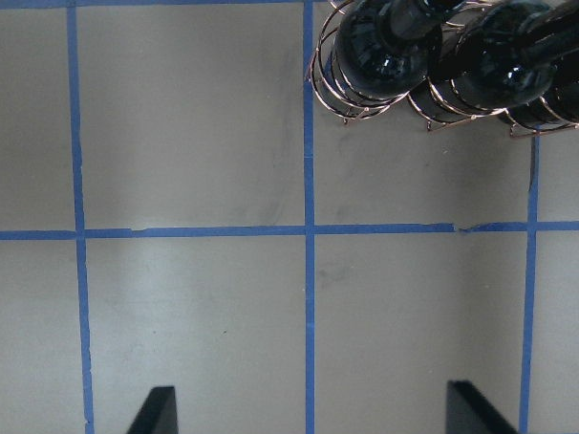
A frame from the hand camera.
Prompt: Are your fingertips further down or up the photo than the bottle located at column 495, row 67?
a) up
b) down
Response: b

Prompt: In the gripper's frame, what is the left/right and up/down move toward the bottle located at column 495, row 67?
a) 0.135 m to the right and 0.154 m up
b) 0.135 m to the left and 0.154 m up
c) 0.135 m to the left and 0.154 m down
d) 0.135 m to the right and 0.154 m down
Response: a

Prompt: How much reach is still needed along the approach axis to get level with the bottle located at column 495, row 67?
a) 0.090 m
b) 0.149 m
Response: b

